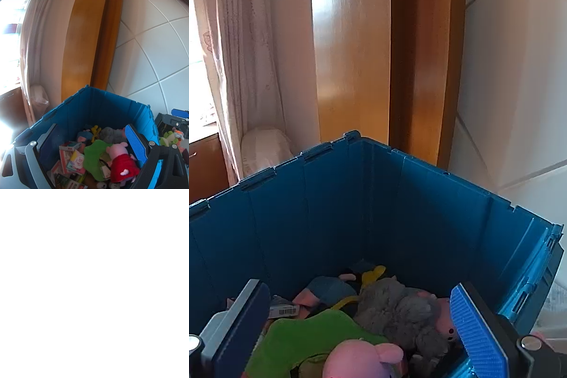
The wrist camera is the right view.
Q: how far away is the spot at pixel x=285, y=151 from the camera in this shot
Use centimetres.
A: 127.9
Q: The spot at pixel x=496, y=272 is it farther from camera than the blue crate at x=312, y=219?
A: No
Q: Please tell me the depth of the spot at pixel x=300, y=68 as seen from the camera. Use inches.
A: 47.3
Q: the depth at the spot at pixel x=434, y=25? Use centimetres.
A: 53.8
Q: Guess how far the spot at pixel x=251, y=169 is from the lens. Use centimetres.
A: 121.6
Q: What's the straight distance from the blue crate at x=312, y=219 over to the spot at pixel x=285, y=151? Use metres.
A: 0.847
